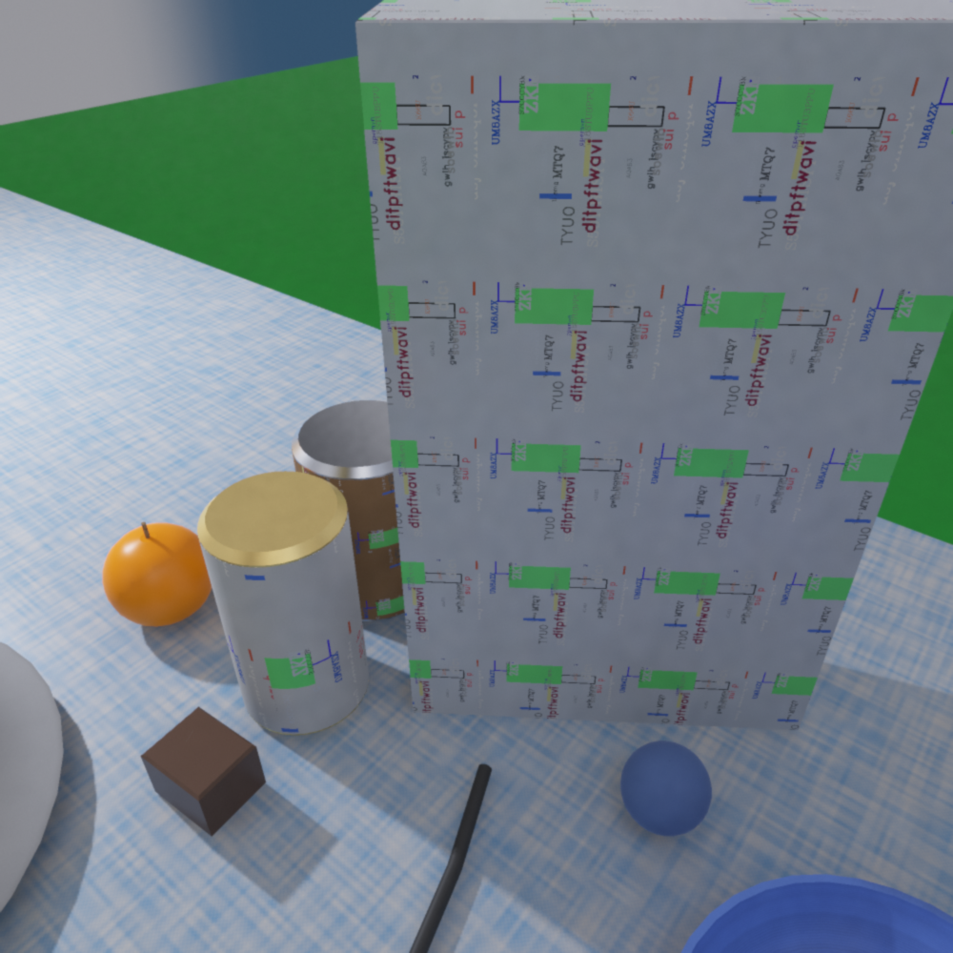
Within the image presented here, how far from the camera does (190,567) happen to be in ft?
1.467

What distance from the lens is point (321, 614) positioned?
1.194ft

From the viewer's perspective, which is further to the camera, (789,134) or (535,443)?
(535,443)

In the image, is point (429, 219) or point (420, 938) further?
point (420, 938)

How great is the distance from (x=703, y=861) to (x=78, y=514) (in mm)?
446

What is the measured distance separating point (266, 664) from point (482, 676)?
0.104 meters

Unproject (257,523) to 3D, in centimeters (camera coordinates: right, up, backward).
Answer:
(-9.5, -2.1, -35.2)

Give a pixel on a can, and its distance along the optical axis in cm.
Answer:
(288, 598), 35.0 cm

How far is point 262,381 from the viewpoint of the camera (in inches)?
27.59

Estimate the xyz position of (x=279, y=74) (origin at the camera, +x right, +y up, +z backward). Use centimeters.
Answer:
(-125.7, 256.5, -516.1)

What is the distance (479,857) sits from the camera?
356 mm

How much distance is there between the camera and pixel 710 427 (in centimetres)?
30.6

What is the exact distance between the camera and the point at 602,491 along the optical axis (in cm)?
32.7

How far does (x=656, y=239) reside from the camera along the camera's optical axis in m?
0.265

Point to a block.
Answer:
(204, 770)

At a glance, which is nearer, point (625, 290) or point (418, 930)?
point (625, 290)

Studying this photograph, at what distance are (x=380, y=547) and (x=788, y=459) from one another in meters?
0.216

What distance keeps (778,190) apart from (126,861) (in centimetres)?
37.4

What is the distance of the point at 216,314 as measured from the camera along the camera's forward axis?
0.811m
